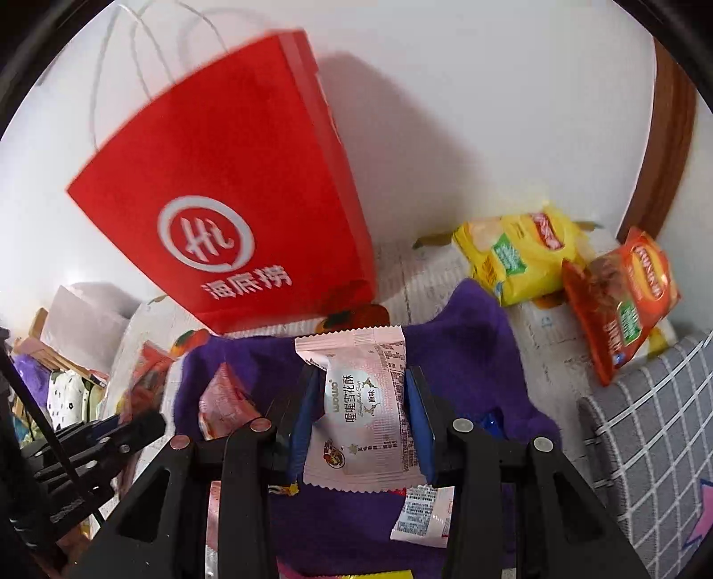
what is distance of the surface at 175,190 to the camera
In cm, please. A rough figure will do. ~15 centimeters.
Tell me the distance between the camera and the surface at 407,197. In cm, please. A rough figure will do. ~31 centimeters.
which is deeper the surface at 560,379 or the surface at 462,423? The surface at 560,379.
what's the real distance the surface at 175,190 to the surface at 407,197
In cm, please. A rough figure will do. ~25 centimeters.
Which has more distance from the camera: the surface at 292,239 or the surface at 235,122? The surface at 292,239.
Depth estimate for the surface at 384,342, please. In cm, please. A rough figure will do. ~13 centimeters.
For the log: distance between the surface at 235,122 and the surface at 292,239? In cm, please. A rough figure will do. ~10 centimeters.
